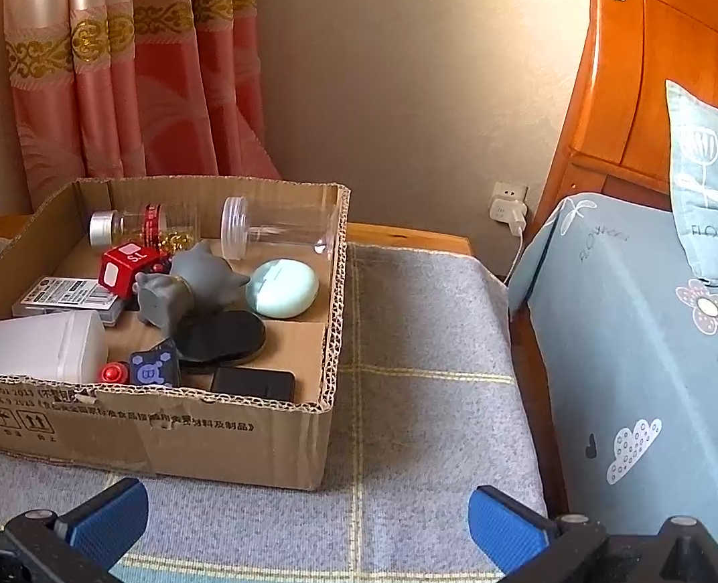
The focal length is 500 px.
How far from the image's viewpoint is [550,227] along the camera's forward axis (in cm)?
101.0

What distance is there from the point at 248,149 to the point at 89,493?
807 millimetres

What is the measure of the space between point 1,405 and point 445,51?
3.458ft

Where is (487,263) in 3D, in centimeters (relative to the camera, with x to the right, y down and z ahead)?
(34.8, -8.2, 132.5)

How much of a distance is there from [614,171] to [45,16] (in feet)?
3.335

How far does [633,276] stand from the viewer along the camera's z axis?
0.735 metres

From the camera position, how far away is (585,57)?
872mm

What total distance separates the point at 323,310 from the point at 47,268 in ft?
0.777

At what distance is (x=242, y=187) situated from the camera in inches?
16.27

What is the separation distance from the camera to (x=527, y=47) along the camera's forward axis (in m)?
0.976

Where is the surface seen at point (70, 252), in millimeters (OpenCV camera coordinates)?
(-259, -44, 399)

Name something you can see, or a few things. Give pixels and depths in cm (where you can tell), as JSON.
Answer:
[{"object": "white plastic box", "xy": [41, 347], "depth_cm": 25.3}, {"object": "open cardboard box", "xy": [138, 431], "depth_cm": 22.8}, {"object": "grey toy animal", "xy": [183, 292], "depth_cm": 31.0}, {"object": "clear jar", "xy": [281, 225]}, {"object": "red toy car", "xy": [126, 268], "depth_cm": 32.4}, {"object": "mint egg-shaped case", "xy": [284, 289], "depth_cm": 35.1}]

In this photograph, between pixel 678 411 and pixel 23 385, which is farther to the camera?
pixel 678 411

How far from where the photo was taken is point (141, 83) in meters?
0.653

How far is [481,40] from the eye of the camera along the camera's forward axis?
976 mm

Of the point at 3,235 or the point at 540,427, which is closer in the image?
the point at 3,235

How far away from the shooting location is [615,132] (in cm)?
89.0

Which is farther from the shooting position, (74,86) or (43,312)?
(74,86)
